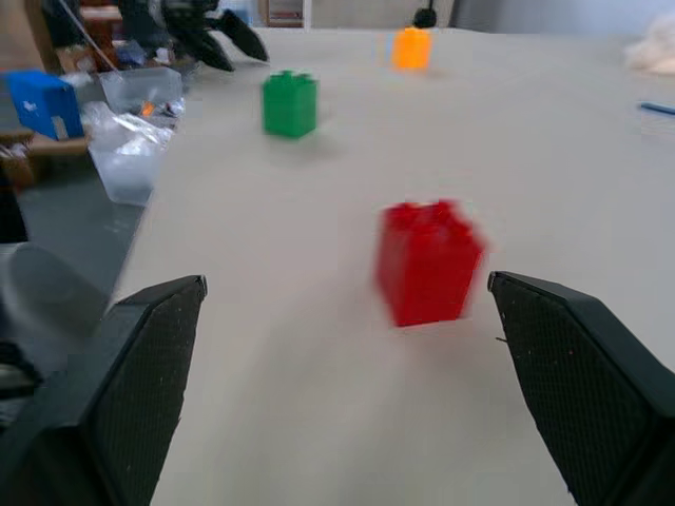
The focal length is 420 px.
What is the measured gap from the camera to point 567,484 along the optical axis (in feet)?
0.23

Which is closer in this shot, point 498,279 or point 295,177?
point 498,279

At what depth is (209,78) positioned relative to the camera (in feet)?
1.43

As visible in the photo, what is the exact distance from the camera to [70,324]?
354 millimetres

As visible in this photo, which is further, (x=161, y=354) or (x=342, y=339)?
(x=342, y=339)

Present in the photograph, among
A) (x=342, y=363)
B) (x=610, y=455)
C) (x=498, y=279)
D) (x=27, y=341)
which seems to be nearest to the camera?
(x=610, y=455)

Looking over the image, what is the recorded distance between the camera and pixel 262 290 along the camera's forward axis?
0.590ft

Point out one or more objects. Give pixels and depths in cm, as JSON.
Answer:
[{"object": "green cube", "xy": [288, 104], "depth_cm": 29.9}, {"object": "red cube", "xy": [427, 263], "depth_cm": 14.6}]

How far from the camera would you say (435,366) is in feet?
0.49

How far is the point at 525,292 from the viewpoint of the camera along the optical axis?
0.282 feet

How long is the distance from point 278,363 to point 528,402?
8.7cm

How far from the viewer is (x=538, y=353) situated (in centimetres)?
8.1

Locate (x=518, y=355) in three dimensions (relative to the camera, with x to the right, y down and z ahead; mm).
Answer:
(41, 22, 90)

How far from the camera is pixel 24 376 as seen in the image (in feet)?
1.12

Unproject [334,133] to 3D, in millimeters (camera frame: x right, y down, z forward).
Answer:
(3, -95, 331)

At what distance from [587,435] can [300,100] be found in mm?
280

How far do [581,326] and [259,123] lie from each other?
313 millimetres
